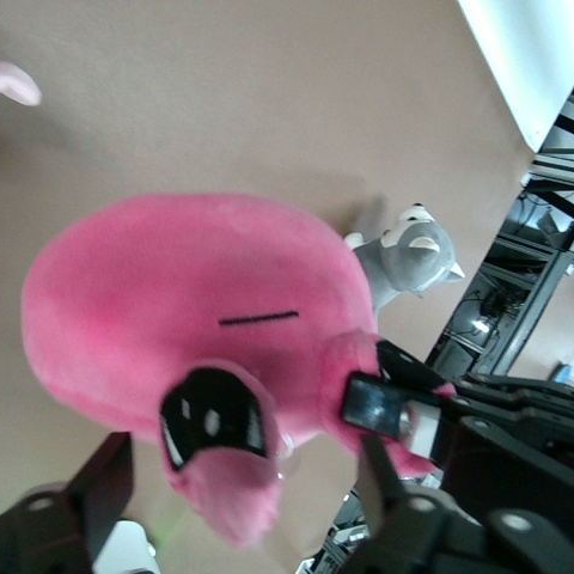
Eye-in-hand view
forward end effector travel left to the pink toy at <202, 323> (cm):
7
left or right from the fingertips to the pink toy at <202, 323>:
left
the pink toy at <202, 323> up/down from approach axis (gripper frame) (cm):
4 up
